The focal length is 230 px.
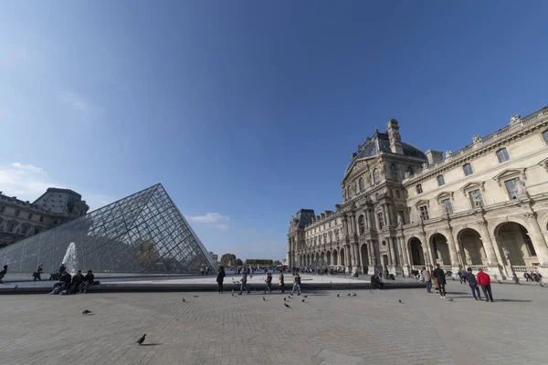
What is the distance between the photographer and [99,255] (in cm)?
2233

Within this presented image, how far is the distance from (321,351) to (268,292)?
32.2 ft

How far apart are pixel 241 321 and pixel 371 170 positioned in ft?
124

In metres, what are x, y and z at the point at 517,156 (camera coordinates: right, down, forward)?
(23.12, -2.47, 21.55)

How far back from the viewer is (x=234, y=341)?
4676 millimetres

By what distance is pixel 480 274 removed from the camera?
32.5 feet

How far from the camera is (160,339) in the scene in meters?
4.78

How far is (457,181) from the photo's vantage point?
89.4 ft

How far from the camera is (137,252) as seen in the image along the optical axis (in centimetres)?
2386

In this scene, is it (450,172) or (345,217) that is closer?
(450,172)

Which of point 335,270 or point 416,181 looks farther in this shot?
point 335,270

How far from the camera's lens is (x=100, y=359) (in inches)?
147

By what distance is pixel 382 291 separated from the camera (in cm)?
1402

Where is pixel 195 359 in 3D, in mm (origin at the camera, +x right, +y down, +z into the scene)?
(-1291, 2937, 3750)

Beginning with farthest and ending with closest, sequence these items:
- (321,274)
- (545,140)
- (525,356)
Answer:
(321,274) > (545,140) > (525,356)

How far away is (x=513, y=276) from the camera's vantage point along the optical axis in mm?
18078

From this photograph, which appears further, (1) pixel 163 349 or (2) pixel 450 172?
(2) pixel 450 172

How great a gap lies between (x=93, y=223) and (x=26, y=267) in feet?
20.8

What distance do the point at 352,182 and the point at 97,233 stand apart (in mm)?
41565

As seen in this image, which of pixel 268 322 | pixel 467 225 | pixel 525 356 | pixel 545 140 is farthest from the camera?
pixel 467 225

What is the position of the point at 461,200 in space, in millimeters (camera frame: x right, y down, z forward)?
(21824, 2071, 26375)

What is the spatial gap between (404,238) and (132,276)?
33.1 metres

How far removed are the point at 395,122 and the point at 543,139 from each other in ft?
68.7
